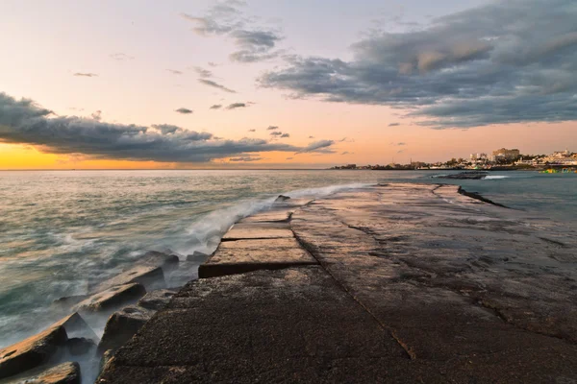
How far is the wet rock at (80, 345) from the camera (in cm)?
317.2
